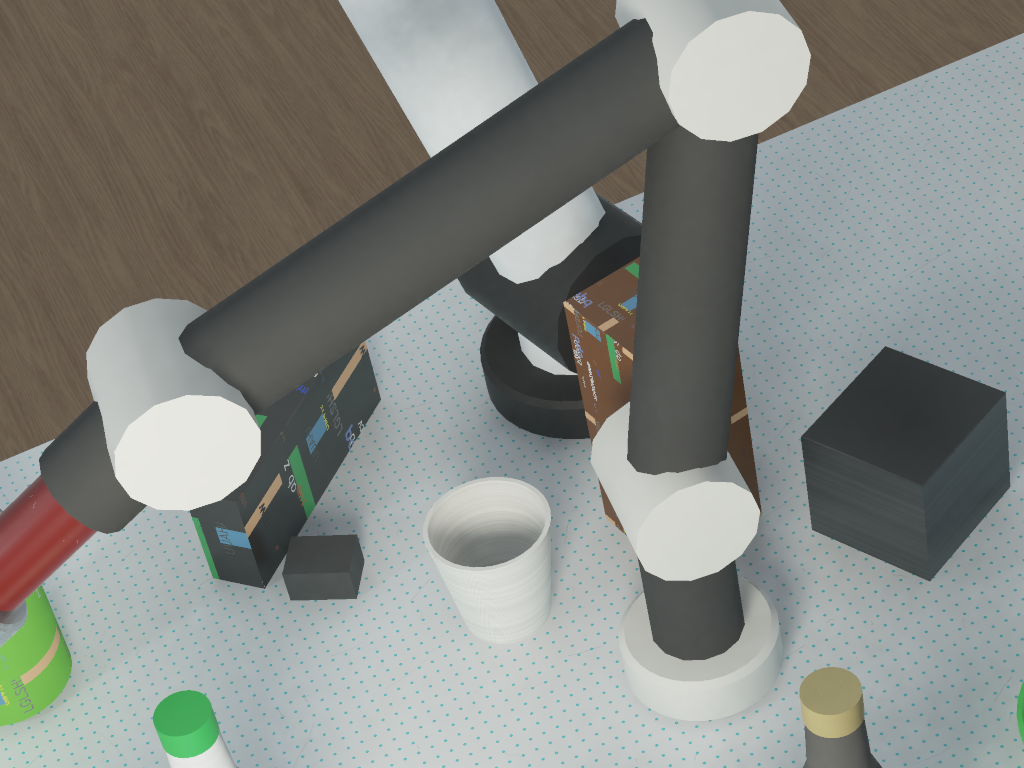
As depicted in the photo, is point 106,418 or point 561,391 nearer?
point 106,418

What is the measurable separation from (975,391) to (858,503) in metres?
0.099

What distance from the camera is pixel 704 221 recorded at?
1321 mm

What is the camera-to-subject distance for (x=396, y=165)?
11.269 feet

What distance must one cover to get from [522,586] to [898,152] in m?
0.521

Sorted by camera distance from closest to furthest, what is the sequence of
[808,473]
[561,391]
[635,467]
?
[635,467] < [808,473] < [561,391]

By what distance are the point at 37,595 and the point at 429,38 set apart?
16.56 inches

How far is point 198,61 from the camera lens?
369.0 centimetres

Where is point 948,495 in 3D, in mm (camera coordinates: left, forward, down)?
(-264, 1569, 67)

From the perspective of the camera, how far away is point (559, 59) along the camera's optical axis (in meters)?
3.551

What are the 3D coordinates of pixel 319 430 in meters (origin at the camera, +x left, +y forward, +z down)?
(0.127, 1.716, 0.031)

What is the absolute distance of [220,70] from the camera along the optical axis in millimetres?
3665

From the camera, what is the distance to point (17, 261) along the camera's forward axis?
3.415 metres

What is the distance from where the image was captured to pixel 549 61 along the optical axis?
3552 mm

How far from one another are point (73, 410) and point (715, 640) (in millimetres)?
1784

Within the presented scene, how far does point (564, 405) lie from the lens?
171.3 centimetres

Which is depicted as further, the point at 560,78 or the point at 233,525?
the point at 233,525
